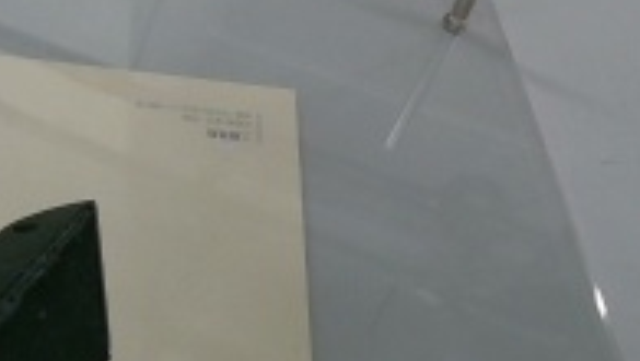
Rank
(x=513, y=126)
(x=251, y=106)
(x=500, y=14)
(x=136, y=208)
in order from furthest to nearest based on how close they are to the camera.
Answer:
(x=500, y=14) > (x=513, y=126) > (x=251, y=106) > (x=136, y=208)

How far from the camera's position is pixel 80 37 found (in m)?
0.188

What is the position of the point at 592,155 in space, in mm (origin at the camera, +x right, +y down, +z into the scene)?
(80, -7, 210)

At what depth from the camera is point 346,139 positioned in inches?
7.45

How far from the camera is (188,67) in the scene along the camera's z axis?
191 millimetres

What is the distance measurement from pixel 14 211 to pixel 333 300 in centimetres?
7.2

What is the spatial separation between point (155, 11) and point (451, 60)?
3.51 inches

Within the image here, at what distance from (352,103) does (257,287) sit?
65 mm

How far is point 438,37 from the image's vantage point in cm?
22.6

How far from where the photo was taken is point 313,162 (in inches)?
7.16

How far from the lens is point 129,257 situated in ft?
0.502

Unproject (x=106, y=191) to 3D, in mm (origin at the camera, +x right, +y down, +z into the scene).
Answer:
(-48, 3, 161)

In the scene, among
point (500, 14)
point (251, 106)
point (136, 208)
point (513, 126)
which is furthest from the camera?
point (500, 14)

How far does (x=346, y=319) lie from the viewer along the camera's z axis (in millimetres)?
157

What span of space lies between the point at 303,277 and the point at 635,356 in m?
0.083

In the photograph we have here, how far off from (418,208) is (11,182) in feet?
0.316

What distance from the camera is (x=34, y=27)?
0.186 meters

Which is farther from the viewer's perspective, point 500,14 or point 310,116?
point 500,14

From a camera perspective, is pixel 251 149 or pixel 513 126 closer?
pixel 251 149

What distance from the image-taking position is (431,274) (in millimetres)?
169

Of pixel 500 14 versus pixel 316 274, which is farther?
pixel 500 14

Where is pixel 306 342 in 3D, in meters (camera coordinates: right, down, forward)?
(-0.003, 0.035, 0.151)

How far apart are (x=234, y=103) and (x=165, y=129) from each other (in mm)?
21
